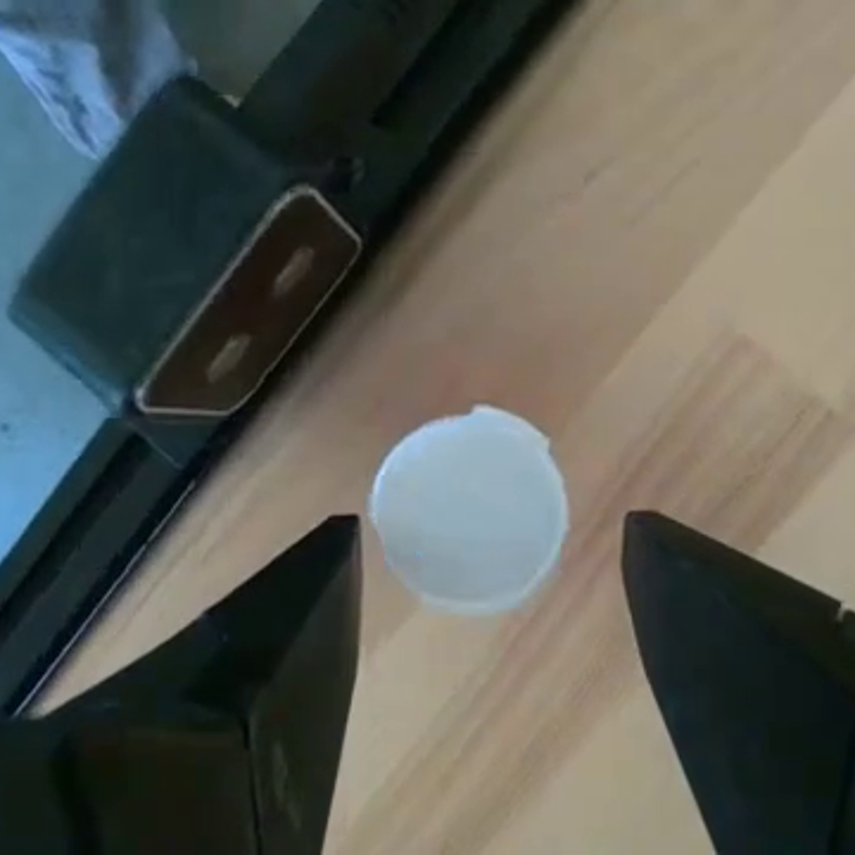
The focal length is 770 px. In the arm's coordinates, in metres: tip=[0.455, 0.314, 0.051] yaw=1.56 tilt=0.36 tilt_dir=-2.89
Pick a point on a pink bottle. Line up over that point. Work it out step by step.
Pink bottle: pixel (471, 509)
Spot straight below the gripper: (492, 551)
Offset right in the picture ≈ -0.003 m
Offset up in the picture ≈ 0.007 m
Picture right, in the arm's axes = (cos(yaw), sin(yaw)) = (cos(1.56), sin(1.56)) = (0.011, 1.000)
Picture up, in the arm's axes = (-sin(yaw), cos(yaw)) = (-1.000, 0.011)
Move = offset right * picture right + offset up * picture up = -0.003 * (0.011, 1.000) + 0.007 * (-1.000, 0.011) = (-0.007, -0.003) m
New position = tip + move = (0.455, 0.314) + (-0.007, -0.003) = (0.448, 0.311) m
Length of the move = sqrt((-0.007)^2 + (-0.003)^2) = 0.008 m
Already lined up (within 0.02 m)? 0.008 < 0.02, so yes
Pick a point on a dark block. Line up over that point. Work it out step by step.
Dark block: pixel (188, 286)
Spot straight below the gripper: (492, 551)
Offset right in the picture ≈ -0.042 m
Offset up in the picture ≈ 0.037 m
Picture right, in the arm's axes = (cos(yaw), sin(yaw)) = (cos(1.56), sin(1.56)) = (0.011, 1.000)
Picture up, in the arm's axes = (-sin(yaw), cos(yaw)) = (-1.000, 0.011)
Move = offset right * picture right + offset up * picture up = -0.042 * (0.011, 1.000) + 0.037 * (-1.000, 0.011) = (-0.037, -0.042) m
New position = tip + move = (0.455, 0.314) + (-0.037, -0.042) = (0.418, 0.272) m
Length of the move = sqrt((-0.037)^2 + (-0.042)^2) = 0.056 m
Already lined up (within 0.02 m)? 0.056 >= 0.02, so no
